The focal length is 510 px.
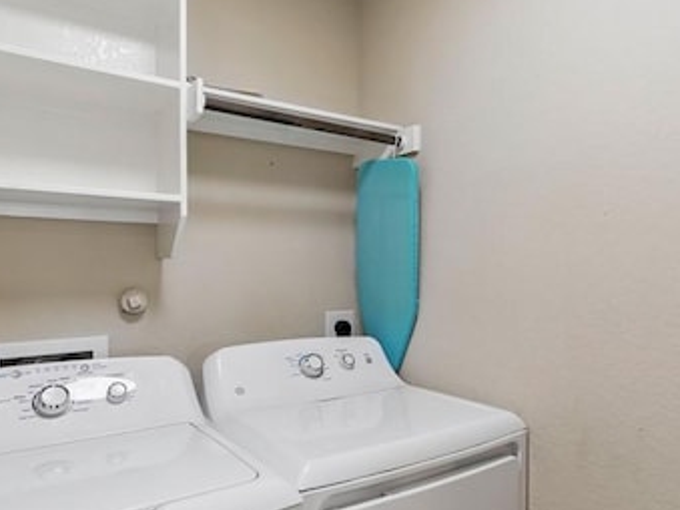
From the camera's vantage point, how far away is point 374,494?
1.05m

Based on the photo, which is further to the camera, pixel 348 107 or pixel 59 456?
pixel 348 107

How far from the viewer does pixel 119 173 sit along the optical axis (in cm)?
158

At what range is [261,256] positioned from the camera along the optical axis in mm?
1836

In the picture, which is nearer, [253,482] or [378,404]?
[253,482]

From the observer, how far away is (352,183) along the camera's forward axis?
2027 mm

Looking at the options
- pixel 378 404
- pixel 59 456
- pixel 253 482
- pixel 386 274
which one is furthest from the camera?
pixel 386 274

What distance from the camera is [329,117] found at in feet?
5.45

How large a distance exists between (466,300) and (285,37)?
1.17 metres

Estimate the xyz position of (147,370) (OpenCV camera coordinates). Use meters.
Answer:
(-0.49, 0.31, 1.39)

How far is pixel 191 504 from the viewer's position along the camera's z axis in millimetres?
847

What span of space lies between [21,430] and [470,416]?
1040 mm

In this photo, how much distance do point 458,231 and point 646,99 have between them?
0.65m

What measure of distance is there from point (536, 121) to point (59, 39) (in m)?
1.33

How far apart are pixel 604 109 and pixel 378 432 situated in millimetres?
943

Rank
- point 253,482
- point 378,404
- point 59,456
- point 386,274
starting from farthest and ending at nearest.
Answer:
point 386,274 > point 378,404 > point 59,456 > point 253,482

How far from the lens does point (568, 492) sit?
121 cm

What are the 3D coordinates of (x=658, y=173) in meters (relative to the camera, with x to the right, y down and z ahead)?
(0.71, -0.18, 1.06)

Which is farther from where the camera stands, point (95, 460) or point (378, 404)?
point (378, 404)

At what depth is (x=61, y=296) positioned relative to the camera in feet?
5.01

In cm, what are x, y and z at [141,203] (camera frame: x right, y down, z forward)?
(-53, -14, 149)

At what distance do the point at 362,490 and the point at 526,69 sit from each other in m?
1.16

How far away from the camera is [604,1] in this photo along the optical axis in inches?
46.9
